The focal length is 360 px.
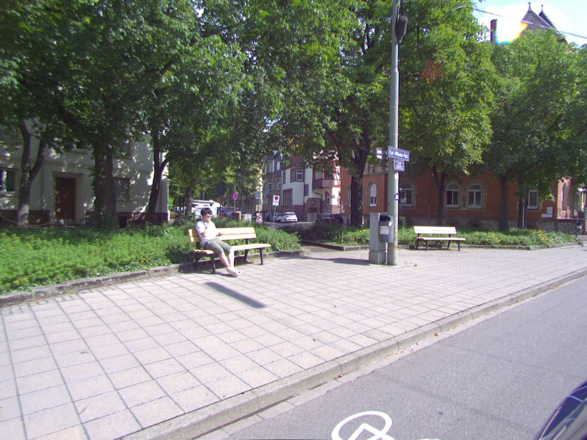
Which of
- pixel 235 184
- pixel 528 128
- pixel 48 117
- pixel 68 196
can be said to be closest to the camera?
pixel 48 117

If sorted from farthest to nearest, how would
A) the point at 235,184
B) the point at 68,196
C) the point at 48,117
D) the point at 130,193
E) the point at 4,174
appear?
1. the point at 235,184
2. the point at 130,193
3. the point at 68,196
4. the point at 4,174
5. the point at 48,117

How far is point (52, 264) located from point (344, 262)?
638 centimetres

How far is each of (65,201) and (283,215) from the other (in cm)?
3165

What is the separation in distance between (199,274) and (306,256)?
3.67 m

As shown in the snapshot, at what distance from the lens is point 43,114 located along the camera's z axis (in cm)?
966

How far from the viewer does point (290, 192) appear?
204 ft

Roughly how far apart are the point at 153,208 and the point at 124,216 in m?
2.13

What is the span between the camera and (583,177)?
1792cm

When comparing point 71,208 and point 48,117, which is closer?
point 48,117

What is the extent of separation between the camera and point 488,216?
3448 centimetres

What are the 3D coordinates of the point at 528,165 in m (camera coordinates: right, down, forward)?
(11.84, -2.65, 18.55)

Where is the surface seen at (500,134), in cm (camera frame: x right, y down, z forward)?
(1141, -455, 2022)

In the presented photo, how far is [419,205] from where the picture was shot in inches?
1380

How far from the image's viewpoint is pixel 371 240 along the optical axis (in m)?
9.85

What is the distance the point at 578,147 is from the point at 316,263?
15627mm

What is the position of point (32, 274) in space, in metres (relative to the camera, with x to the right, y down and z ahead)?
(-3.73, 0.74, 5.15)

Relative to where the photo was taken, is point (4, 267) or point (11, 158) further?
point (11, 158)

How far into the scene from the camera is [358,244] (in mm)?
12865

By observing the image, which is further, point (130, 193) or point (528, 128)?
point (130, 193)

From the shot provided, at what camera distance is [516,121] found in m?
17.8

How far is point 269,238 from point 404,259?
12.9 ft

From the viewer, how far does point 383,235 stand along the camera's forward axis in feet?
31.0
